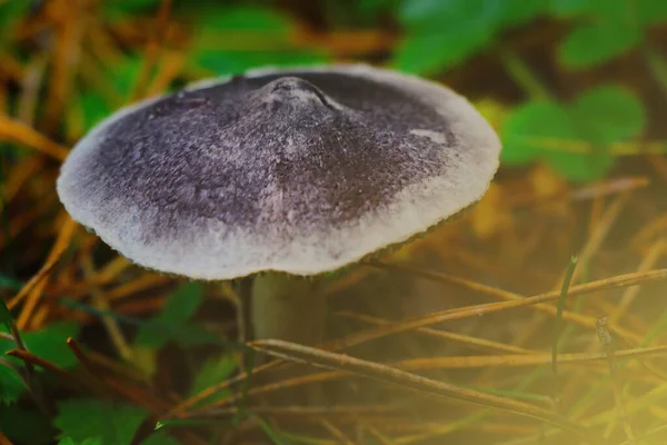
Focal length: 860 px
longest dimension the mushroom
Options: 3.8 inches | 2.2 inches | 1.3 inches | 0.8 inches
2.2 inches
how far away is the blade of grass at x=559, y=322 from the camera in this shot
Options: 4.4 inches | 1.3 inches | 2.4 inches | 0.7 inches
4.4 inches
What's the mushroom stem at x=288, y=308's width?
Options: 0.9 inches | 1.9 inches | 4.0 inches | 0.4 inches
0.4 inches
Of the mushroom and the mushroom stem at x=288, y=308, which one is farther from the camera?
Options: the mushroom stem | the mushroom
the mushroom stem
